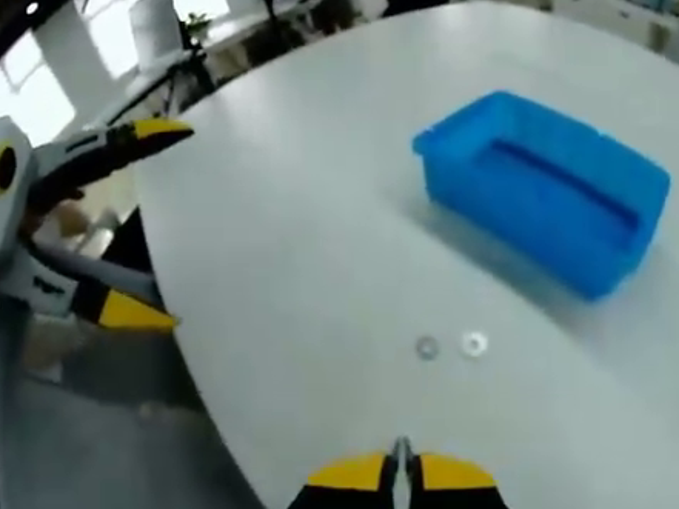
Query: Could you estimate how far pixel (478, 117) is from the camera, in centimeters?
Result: 24.5
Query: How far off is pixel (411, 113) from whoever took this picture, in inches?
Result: 13.6
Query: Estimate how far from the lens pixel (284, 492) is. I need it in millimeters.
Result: 152
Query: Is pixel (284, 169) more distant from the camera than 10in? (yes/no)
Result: yes
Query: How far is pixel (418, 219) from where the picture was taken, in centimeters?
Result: 24.4
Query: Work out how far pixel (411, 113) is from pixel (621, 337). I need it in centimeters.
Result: 31.1
